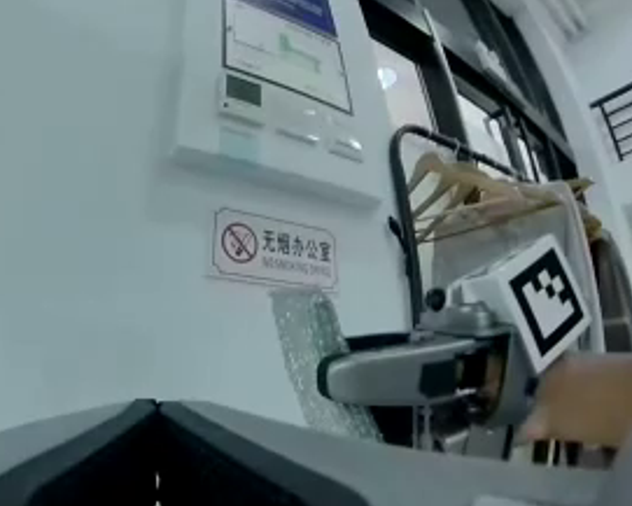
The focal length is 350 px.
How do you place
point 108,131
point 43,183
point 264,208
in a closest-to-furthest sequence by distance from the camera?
point 43,183
point 108,131
point 264,208

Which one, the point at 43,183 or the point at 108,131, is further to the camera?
the point at 108,131

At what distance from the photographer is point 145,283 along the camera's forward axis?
1.438 feet

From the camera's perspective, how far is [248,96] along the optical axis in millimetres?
559

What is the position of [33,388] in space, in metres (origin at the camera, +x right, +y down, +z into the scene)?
(-0.314, 0.175, 0.311)

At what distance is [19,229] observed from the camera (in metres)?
0.331

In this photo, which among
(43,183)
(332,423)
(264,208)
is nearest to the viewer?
(332,423)

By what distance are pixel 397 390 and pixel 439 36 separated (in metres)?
2.329

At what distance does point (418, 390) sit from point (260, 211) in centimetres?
44.2

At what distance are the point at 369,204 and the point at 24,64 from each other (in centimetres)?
67.2

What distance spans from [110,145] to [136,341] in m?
0.291

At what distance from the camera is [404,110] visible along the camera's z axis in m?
1.750

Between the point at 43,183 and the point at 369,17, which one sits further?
the point at 369,17

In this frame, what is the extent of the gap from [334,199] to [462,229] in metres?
0.548

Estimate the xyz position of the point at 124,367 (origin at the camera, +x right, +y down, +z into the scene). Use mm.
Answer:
(-232, 154, 396)

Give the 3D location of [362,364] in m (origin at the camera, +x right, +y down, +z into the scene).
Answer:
(0.027, 0.059, 0.199)

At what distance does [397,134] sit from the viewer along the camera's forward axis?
834mm

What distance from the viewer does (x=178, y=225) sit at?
48.9cm

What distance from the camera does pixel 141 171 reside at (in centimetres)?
46.4

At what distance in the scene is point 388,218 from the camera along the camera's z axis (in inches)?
29.61

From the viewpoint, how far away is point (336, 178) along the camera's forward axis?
26.09 inches

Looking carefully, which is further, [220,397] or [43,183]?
[220,397]

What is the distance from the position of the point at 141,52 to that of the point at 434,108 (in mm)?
1722
